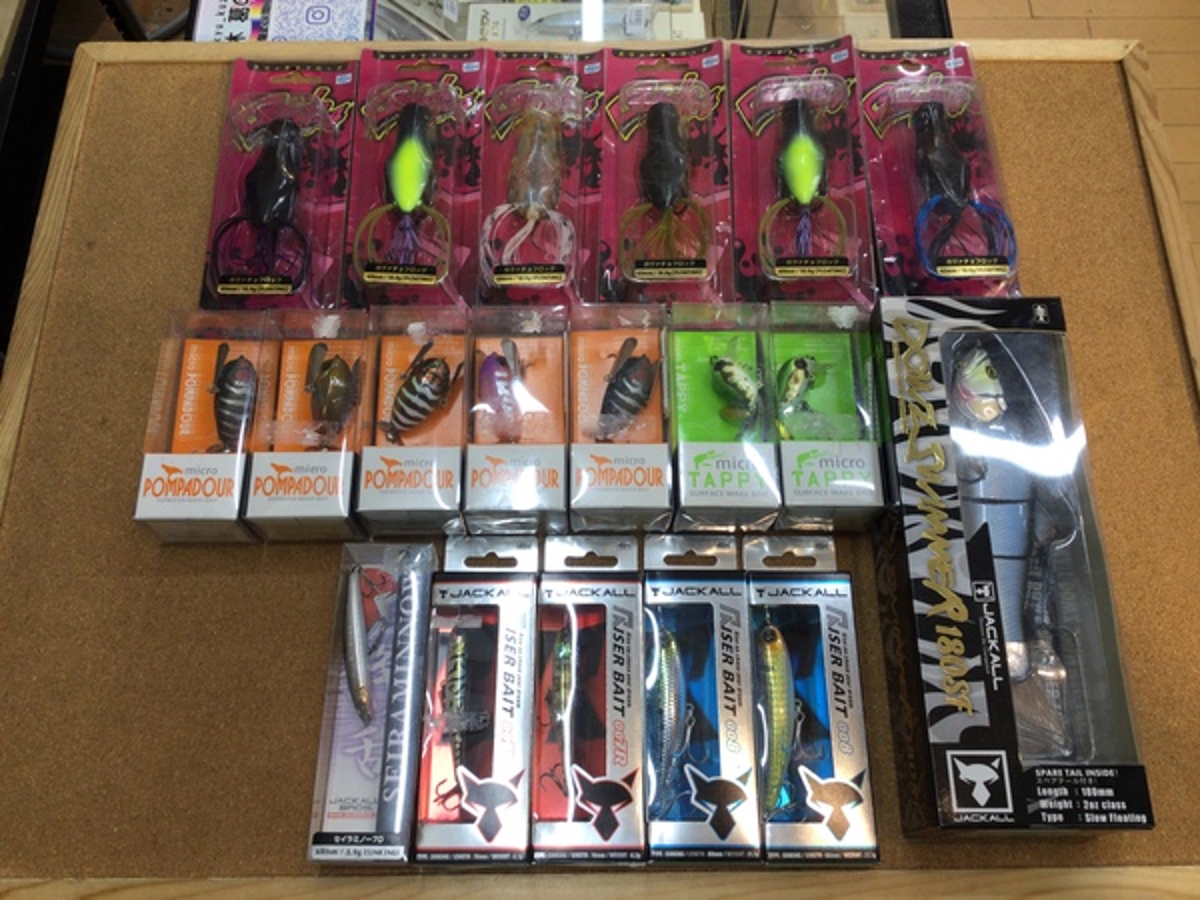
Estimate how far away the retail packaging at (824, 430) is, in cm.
50.0
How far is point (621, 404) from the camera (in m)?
0.484
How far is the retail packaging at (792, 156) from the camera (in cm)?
55.2
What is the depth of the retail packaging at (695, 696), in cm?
45.9
